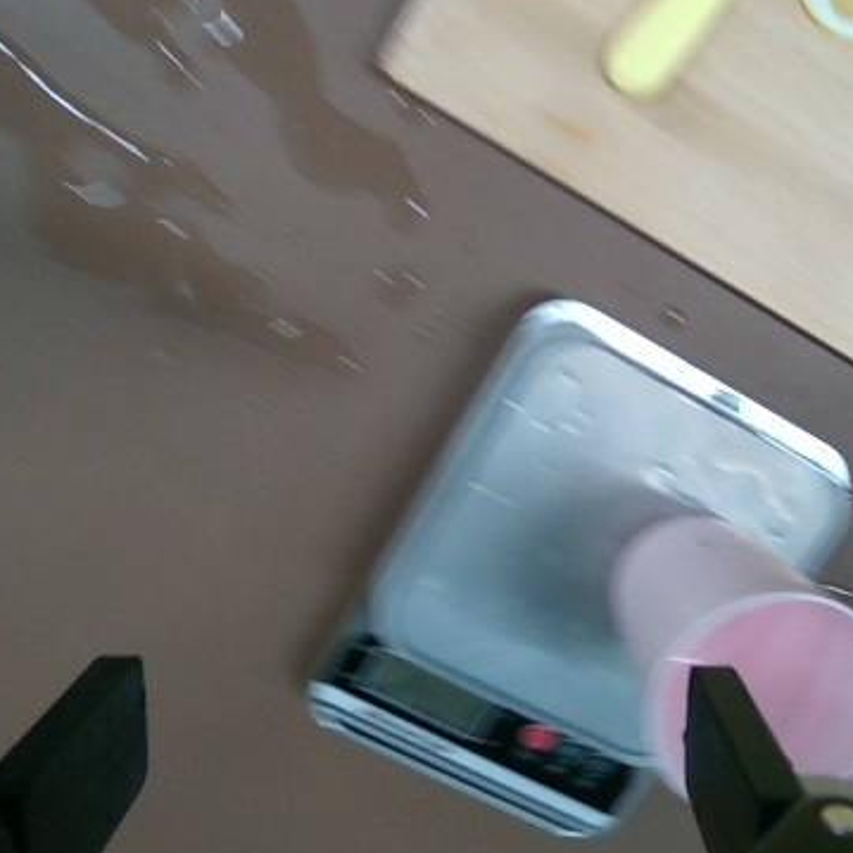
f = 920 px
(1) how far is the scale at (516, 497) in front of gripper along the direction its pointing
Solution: 18.0 cm
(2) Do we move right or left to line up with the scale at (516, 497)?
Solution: right
